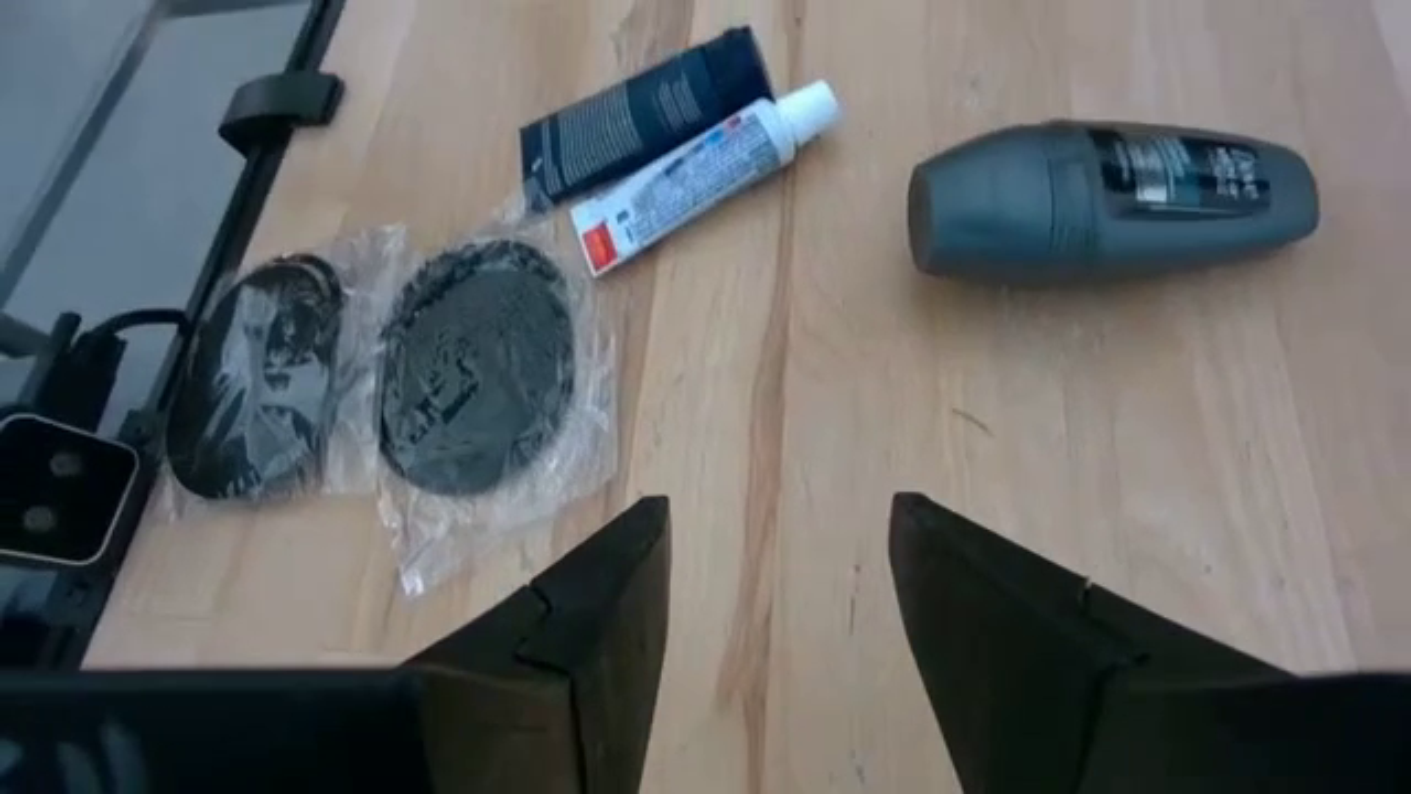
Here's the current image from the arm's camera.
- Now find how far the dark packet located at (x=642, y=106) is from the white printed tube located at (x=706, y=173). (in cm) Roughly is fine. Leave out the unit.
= 4
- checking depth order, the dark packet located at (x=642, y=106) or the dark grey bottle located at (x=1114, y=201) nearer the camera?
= dark grey bottle
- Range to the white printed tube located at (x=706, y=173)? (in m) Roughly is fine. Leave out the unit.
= 0.24
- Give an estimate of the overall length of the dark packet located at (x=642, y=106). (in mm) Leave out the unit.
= 100
